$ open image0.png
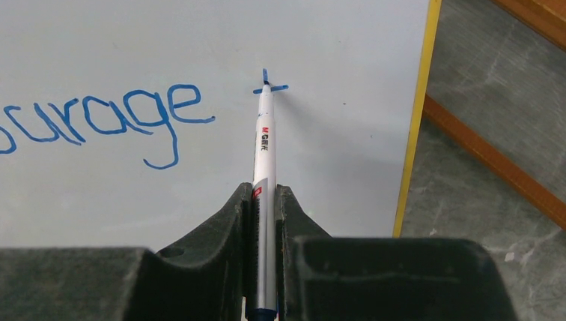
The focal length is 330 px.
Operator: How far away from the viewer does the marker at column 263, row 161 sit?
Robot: Depth: 0.143 meters.
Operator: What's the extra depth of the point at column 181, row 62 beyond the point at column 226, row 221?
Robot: Roughly 0.077 meters.
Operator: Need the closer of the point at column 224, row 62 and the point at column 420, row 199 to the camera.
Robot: That's the point at column 224, row 62.
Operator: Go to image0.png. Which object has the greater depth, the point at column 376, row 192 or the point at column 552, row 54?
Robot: The point at column 552, row 54 is more distant.
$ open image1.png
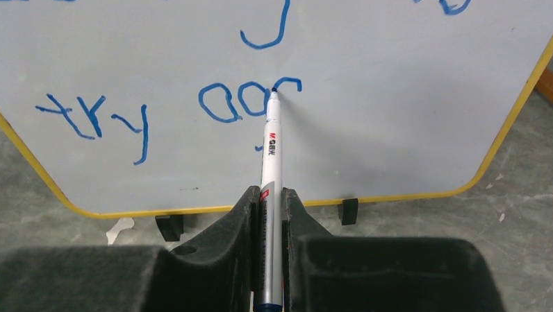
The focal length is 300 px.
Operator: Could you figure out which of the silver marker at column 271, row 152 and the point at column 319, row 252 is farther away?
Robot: The silver marker at column 271, row 152 is more distant.
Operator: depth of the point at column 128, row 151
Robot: Estimated at 0.219 meters.
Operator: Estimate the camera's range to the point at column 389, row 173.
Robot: Around 0.242 meters.
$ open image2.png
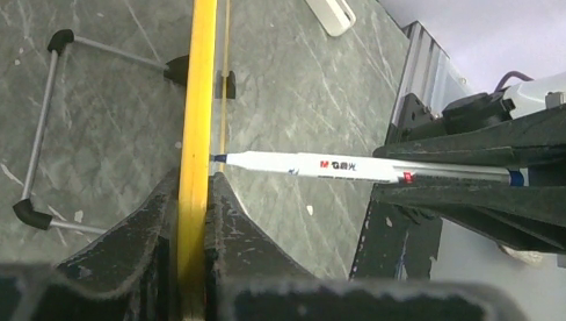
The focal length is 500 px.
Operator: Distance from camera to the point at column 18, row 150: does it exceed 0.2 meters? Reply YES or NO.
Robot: YES.
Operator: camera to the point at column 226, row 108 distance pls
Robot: Close to 0.479 meters.
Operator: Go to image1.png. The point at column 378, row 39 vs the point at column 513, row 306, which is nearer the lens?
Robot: The point at column 378, row 39 is nearer the lens.
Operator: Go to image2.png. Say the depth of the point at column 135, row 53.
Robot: Approximately 0.420 meters.
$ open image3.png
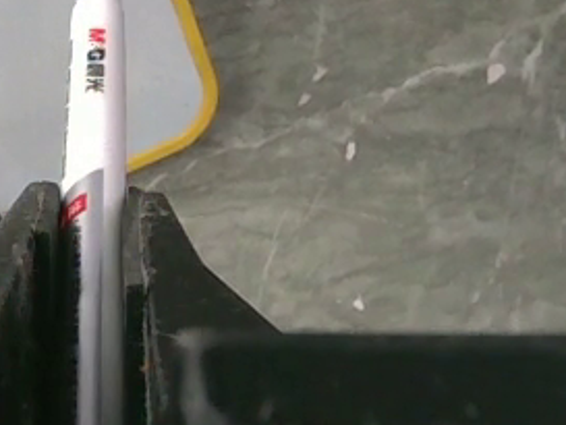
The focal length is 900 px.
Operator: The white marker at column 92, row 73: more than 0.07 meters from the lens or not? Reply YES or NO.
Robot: YES.
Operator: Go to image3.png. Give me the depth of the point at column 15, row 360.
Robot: It's about 0.092 meters away.
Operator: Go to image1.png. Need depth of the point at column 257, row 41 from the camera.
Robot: 0.170 meters.
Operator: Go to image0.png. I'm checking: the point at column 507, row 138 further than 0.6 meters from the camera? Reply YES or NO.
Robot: NO.
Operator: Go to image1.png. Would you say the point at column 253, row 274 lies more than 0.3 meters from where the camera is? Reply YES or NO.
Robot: NO.
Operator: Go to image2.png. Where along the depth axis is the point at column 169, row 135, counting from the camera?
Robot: About 0.421 meters.
